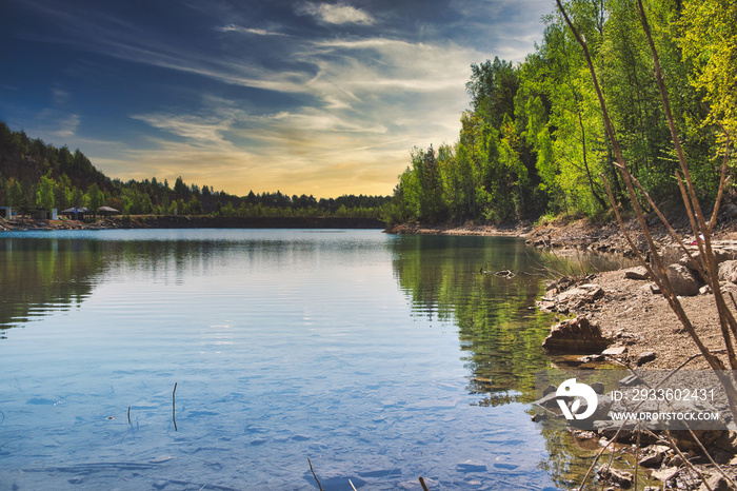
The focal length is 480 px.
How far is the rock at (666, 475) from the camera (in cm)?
557.8
